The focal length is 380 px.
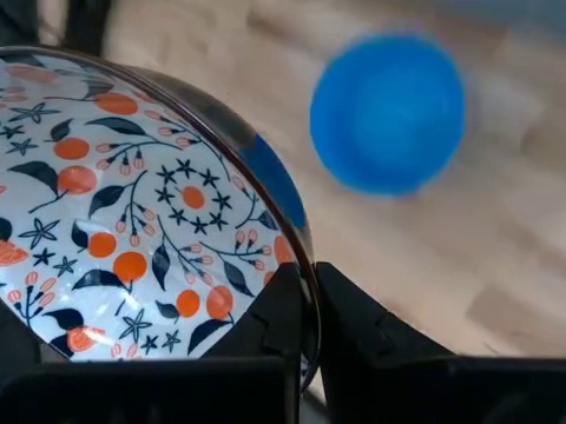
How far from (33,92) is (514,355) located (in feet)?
1.22

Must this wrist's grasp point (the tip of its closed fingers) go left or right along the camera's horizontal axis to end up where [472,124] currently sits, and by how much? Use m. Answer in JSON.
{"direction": "right", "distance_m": 0.140}

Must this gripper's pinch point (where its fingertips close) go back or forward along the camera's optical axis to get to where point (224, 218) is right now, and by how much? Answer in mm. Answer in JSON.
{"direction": "forward", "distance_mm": 37}

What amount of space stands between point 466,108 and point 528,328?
0.595 feet

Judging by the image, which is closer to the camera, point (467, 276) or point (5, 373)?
point (467, 276)

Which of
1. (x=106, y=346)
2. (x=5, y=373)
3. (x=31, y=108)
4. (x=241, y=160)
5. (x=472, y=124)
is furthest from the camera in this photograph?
(x=5, y=373)

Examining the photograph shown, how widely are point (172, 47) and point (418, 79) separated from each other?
28.9 centimetres

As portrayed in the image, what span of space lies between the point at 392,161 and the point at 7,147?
0.27 meters

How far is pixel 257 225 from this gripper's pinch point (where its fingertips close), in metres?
0.04

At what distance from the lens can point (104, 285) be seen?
0.541 ft

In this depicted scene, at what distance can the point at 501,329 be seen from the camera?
1.057 ft

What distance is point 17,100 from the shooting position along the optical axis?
128mm

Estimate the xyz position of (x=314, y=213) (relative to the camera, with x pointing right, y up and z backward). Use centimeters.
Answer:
(3.2, -0.2, -39.7)

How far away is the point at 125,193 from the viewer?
15.6cm

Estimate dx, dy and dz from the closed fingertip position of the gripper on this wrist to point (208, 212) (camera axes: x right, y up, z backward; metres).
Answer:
(-0.036, 0.019, -0.039)

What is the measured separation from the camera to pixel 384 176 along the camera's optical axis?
317mm

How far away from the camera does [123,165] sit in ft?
0.49

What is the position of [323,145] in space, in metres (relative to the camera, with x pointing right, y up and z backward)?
(0.033, 0.055, -0.321)

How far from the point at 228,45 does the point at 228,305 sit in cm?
33.7

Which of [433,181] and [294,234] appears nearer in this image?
[294,234]

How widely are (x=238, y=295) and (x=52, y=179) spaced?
89mm

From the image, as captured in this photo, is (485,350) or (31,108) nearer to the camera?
(31,108)

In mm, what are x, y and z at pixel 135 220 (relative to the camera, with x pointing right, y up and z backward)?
(-62, -4, -160)

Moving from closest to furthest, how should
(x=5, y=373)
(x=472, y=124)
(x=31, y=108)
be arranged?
(x=31, y=108) → (x=472, y=124) → (x=5, y=373)

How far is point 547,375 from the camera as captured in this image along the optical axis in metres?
0.04

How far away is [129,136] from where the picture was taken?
14.1 centimetres

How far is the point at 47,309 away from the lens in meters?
0.16
